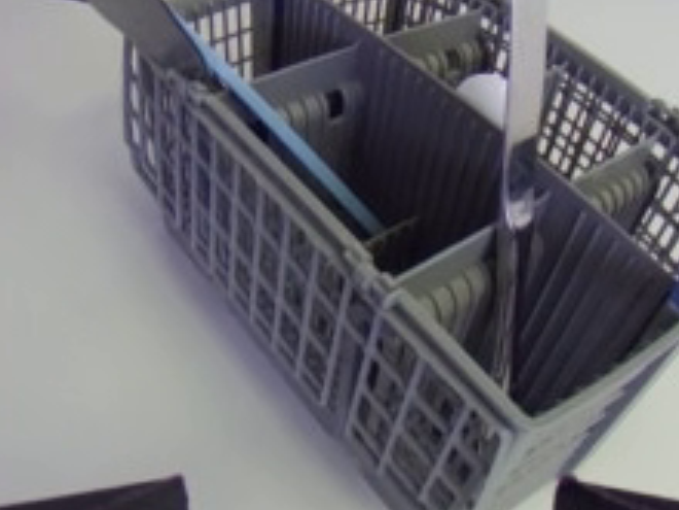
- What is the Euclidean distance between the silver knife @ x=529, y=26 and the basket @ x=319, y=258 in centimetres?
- Around 9.0 cm
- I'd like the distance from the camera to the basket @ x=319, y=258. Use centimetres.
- Around 20.3 cm
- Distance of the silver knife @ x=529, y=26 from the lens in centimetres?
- Around 18.5 cm
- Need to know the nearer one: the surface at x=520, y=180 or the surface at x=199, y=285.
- The surface at x=520, y=180
